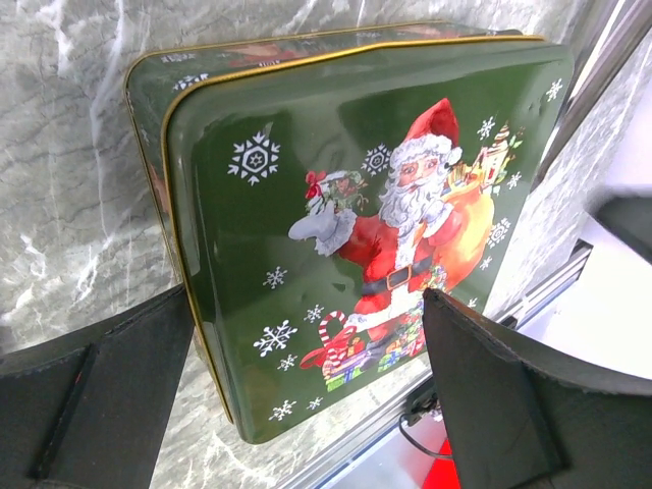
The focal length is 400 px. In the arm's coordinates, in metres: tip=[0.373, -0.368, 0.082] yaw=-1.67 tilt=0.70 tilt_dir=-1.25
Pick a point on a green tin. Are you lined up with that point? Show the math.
Green tin: pixel (338, 173)
Going straight down, the gripper lands at: (308, 294)
Error right in the picture ≈ 0.008 m
Error up in the picture ≈ 0.049 m
Picture right, in the arm's axes = (cos(yaw), sin(yaw)) = (cos(-1.67), sin(-1.67)) = (-0.099, -0.995)
Picture up, in the arm's axes = (-sin(yaw), cos(yaw)) = (0.995, -0.099)
Move = error right × picture right + error up × picture up = 0.008 × (-0.099, -0.995) + 0.049 × (0.995, -0.099) = (0.048, -0.013) m
Target = tip + move = (0.373, -0.368) + (0.048, -0.013) = (0.421, -0.381) m
Distance to move = √(0.048² + (-0.013)²) = 0.050 m
Lined up (within 0.02 m)? 0.050 ≥ 0.02, so no
